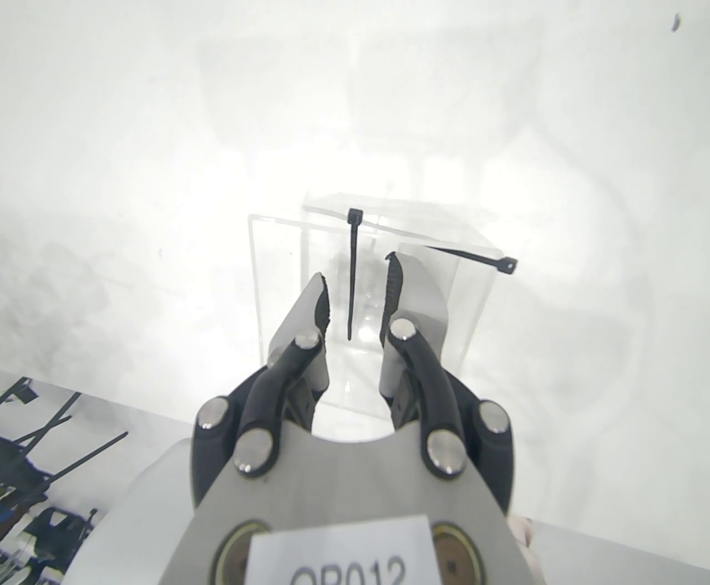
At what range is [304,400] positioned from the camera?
0.080 m

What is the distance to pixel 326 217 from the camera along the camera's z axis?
0.132 meters

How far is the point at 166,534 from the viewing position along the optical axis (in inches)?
12.83

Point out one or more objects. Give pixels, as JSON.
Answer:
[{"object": "clear stand", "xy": [267, 299]}]

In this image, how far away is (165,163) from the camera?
139mm

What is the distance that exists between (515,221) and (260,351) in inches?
6.99

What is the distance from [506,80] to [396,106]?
0.042 meters

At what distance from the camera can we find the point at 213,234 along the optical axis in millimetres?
151

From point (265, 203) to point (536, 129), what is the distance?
0.128 meters

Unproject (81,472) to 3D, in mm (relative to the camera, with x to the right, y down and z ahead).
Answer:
(-2683, 1871, 2335)

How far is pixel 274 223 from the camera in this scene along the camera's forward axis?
0.458 ft

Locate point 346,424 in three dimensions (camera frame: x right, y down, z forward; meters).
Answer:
(-0.009, 0.114, 0.196)

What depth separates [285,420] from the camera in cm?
6.7

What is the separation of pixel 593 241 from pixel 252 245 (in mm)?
172

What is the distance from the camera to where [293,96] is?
113mm

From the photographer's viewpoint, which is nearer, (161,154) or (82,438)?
(161,154)

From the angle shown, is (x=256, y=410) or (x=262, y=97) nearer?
(x=256, y=410)

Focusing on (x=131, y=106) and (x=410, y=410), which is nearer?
(x=410, y=410)
